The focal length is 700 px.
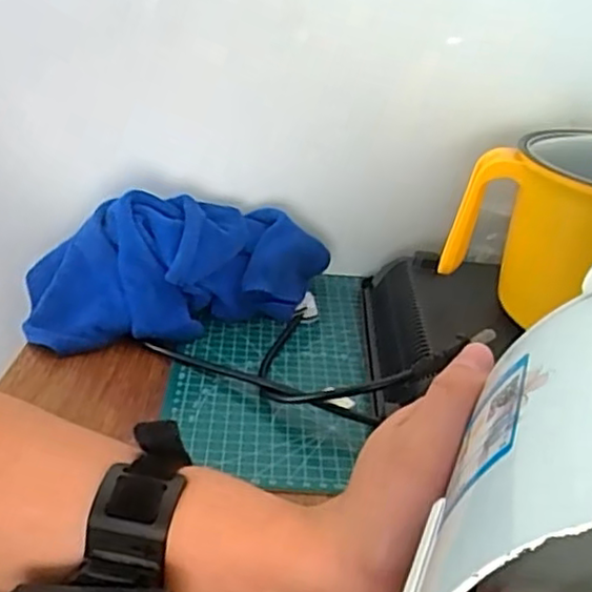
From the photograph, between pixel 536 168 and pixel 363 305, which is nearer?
pixel 536 168

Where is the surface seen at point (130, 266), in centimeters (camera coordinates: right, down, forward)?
(-12.8, -2.3, 54.6)

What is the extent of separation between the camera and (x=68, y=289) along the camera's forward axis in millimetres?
567

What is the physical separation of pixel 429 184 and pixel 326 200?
24.1 cm

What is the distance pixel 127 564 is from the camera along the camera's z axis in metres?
0.307

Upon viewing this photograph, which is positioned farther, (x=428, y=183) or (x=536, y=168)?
(x=428, y=183)

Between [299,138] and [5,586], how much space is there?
3.958 ft

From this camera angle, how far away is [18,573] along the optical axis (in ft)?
1.024

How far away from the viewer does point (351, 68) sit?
1.287m

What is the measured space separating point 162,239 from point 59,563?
0.283 metres

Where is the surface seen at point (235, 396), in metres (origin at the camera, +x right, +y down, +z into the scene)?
(-0.042, 0.070, 0.492)

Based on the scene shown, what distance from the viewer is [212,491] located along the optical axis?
319 millimetres

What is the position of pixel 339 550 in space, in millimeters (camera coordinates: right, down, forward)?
(18, 104, 288)

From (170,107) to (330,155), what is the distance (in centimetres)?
34.3

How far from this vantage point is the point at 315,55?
1.282m

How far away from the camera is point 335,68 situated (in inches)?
51.04

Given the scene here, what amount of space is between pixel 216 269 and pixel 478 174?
0.714ft

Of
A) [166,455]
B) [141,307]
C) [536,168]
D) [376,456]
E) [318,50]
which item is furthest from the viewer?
[318,50]

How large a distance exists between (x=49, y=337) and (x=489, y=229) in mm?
398

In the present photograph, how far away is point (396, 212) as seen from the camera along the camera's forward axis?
4.779ft

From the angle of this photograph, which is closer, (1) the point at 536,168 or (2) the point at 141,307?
(1) the point at 536,168

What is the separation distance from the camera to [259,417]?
0.479m

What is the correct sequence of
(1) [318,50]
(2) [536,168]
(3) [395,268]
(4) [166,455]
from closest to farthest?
(4) [166,455]
(2) [536,168]
(3) [395,268]
(1) [318,50]
